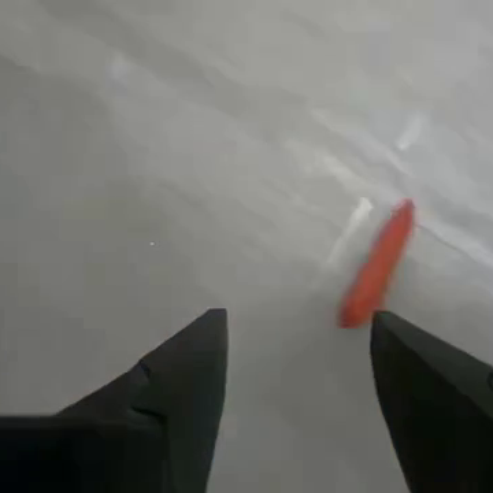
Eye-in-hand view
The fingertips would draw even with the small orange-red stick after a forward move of 8.2 centimetres.
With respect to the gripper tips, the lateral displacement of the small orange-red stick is 4.1 centimetres to the right.
